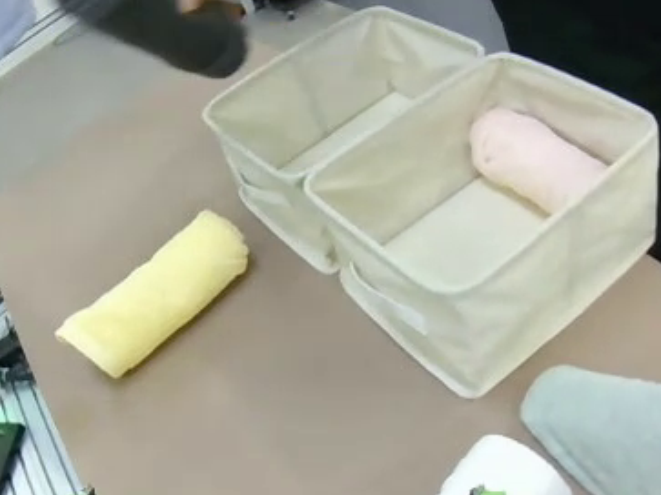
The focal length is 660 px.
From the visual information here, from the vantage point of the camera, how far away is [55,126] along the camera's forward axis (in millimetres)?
3150

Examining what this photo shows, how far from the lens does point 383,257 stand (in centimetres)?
53.2

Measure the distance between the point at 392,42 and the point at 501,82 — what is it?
203 millimetres

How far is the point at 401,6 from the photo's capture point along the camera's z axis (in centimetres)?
296.9

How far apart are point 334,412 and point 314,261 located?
0.630ft

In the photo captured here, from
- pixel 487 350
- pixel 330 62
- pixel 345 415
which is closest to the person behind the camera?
pixel 487 350

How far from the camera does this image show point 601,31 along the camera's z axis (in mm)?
647

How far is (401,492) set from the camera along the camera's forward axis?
53.3 centimetres

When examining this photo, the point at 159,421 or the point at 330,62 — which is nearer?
the point at 159,421

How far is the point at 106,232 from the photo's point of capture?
0.905 meters

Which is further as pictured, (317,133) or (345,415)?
(317,133)

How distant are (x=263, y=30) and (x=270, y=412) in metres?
2.842

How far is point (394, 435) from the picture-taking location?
572 mm

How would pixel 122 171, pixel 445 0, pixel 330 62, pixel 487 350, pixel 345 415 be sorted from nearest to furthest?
pixel 487 350
pixel 345 415
pixel 330 62
pixel 122 171
pixel 445 0

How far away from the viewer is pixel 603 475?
0.448 meters

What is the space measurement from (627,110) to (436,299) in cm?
27.6

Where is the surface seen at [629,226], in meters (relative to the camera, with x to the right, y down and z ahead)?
(0.281, -0.026, 0.579)

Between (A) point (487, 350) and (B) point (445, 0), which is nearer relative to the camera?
(A) point (487, 350)

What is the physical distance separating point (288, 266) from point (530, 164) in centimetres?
29.2

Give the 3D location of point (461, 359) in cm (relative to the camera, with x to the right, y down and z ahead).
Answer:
(11.1, 9.2, 54.1)

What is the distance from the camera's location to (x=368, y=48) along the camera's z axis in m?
0.858

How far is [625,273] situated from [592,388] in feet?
0.671

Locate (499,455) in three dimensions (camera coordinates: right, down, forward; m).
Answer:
(0.127, 0.150, 0.459)
